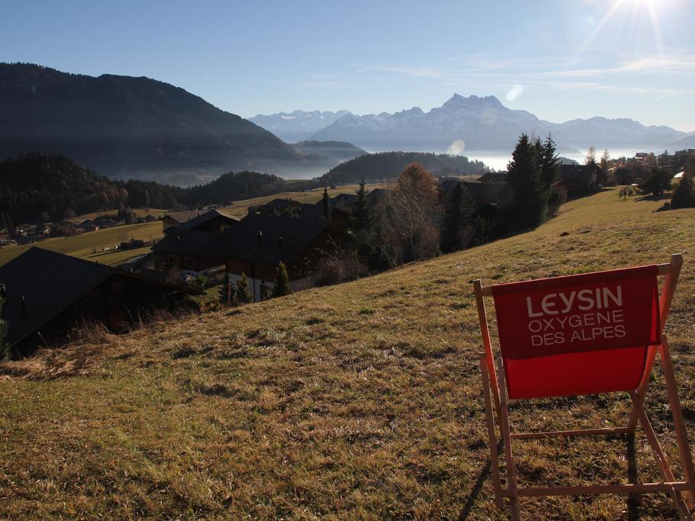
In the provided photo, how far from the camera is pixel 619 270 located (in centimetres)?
332

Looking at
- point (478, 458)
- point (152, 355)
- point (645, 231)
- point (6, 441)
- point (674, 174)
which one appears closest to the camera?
point (478, 458)

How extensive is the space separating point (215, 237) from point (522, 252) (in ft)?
128

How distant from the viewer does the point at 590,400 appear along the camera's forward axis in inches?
212

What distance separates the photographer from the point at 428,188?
6025 centimetres

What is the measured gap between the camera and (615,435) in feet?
15.2

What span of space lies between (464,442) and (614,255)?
34.3 feet

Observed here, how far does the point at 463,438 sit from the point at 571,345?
6.57ft

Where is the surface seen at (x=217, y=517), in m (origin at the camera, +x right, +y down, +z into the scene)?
(-1.17, 2.32, 4.06)

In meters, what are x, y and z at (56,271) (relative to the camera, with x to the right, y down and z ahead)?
(-14.52, 0.57, 22.43)

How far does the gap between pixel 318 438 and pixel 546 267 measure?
9986 mm

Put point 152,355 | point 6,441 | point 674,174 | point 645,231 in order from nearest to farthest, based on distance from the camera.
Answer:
point 6,441 < point 152,355 < point 645,231 < point 674,174

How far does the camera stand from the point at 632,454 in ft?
14.1

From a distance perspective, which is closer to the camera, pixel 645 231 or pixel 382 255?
pixel 645 231

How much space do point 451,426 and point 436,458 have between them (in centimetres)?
65

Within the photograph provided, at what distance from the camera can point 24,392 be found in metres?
7.54

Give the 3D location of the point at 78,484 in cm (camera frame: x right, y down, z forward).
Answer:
(-278, 232, 464)

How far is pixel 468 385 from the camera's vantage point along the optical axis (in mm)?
6234

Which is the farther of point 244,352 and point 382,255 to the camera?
point 382,255

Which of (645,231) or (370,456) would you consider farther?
(645,231)

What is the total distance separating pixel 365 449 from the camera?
5.01 meters

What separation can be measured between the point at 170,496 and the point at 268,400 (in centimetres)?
245

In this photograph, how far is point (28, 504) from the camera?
14.0ft
